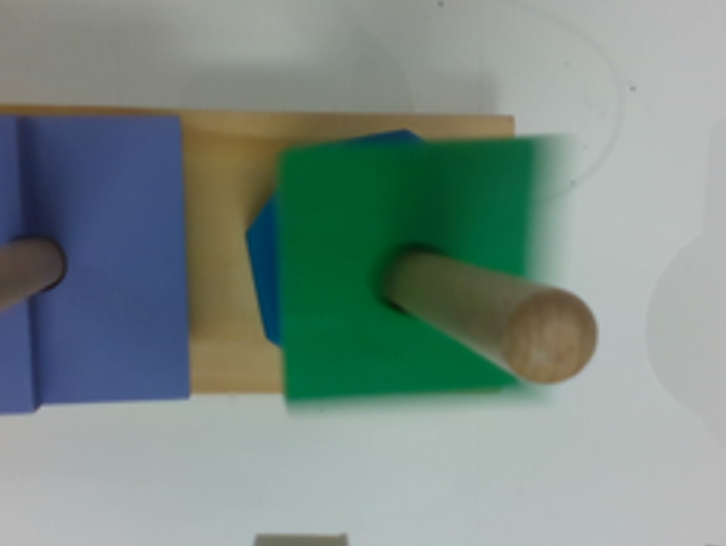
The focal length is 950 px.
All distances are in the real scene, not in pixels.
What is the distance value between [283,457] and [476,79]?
0.458 feet

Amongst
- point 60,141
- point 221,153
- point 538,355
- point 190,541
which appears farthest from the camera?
point 190,541

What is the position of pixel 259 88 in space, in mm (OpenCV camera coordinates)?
(-33, -59, 304)

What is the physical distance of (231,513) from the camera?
12.43 inches

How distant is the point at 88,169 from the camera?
255 mm

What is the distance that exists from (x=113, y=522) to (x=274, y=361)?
8.0 centimetres

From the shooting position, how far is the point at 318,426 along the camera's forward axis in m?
0.317

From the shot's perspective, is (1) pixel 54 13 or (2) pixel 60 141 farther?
(1) pixel 54 13

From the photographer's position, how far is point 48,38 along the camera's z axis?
295 millimetres

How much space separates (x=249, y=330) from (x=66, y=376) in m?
0.059

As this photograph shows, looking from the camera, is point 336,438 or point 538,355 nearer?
point 538,355

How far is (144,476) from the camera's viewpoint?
0.310m

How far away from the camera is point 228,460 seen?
1.030 feet

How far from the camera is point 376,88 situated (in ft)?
1.013

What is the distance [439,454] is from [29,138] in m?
0.167

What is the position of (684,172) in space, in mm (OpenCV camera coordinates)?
(106, -33, 324)

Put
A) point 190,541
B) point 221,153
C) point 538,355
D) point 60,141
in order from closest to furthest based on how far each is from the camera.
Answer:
point 538,355 → point 60,141 → point 221,153 → point 190,541

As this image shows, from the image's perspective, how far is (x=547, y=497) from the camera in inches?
12.98

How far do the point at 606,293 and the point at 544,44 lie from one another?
0.276 feet

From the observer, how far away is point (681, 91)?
32.1cm

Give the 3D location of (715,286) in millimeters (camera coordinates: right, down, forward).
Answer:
(119, 5, 330)

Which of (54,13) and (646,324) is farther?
(646,324)

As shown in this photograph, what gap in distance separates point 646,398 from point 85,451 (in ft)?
0.624
